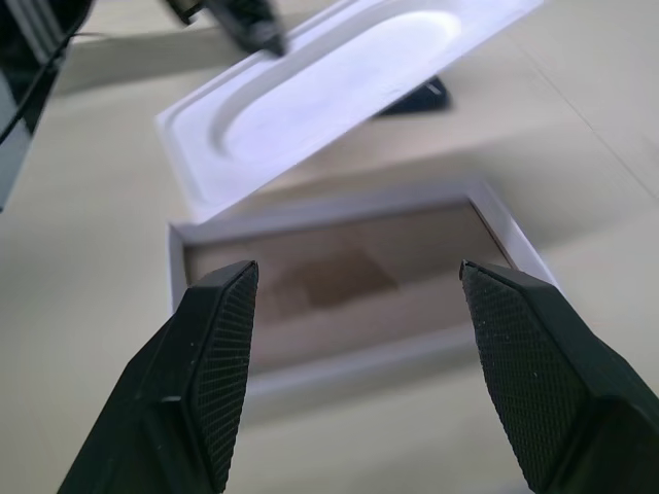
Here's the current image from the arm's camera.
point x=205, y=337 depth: 6.6 cm
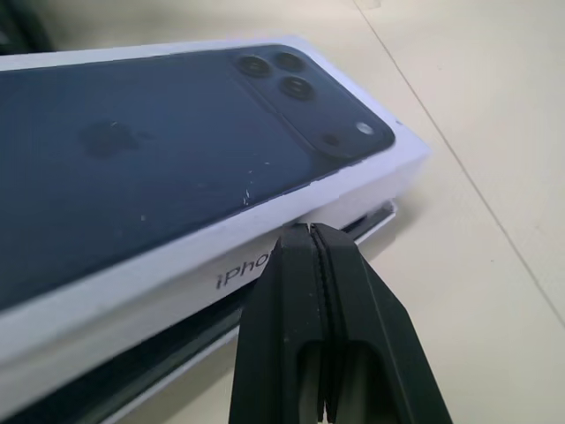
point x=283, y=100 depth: 13.8 cm
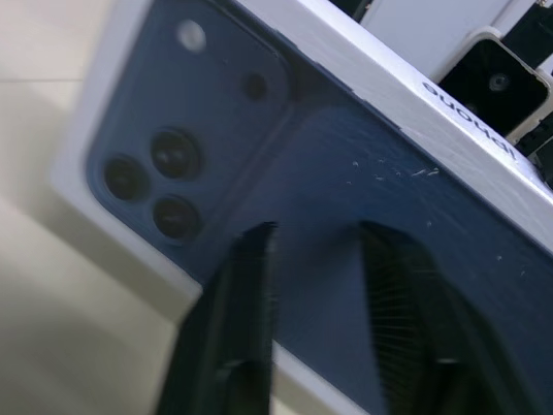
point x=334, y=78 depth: 9.2 cm
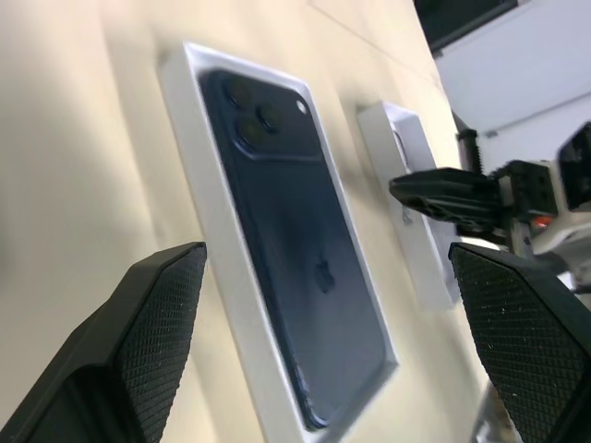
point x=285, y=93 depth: 19.8 cm
